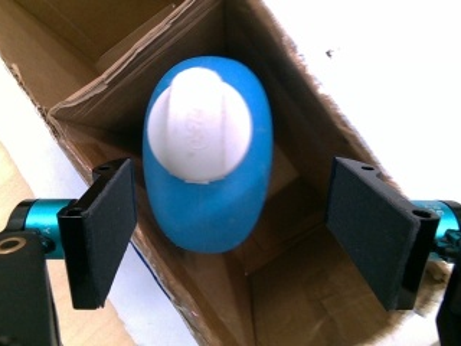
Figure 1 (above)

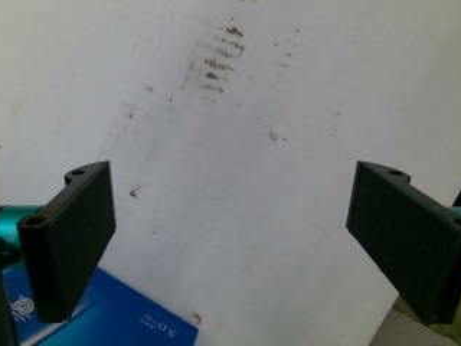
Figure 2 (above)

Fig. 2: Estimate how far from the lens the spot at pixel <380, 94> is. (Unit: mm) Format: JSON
{"result_mm": 284}

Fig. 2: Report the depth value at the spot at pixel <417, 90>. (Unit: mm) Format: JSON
{"result_mm": 282}

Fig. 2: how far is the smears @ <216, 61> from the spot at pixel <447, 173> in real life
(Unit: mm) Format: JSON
{"result_mm": 225}

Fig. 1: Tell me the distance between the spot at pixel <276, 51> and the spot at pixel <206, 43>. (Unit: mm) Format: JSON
{"result_mm": 43}

